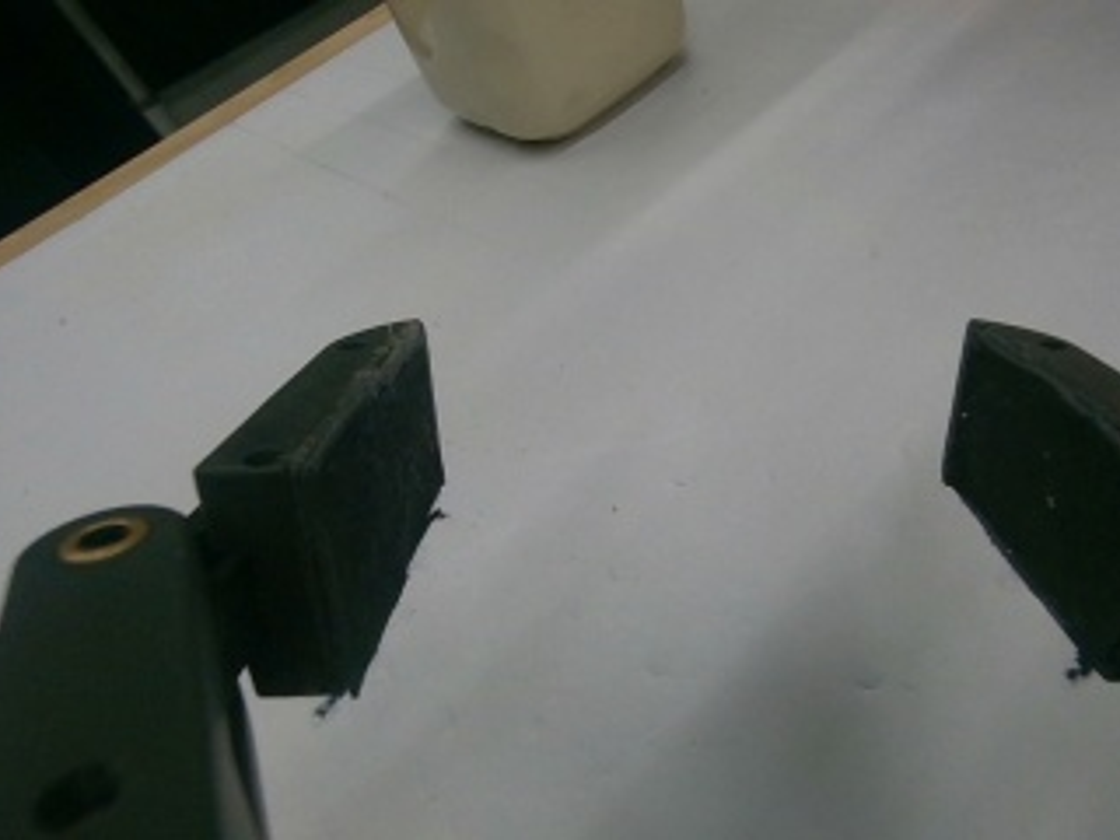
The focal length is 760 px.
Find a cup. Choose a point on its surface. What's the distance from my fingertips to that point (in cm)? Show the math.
Where the fingertips would meet: at (688, 388), depth ≈ 10.8 cm
Cup: at (544, 61), depth ≈ 23.8 cm
Forward = object depth − fingertip depth = 23.8 − 10.8 = 13.0 cm
Right of the fingertips ≈ -4.0 cm
Down from the fingertips ≈ -10.9 cm
Distance = √(forward² + right² + down²) = √(13.0² + (-4.0)² + (-10.9)²) = 17.4 cm
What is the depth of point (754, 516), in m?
0.151
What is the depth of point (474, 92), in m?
0.259
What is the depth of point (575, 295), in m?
0.210
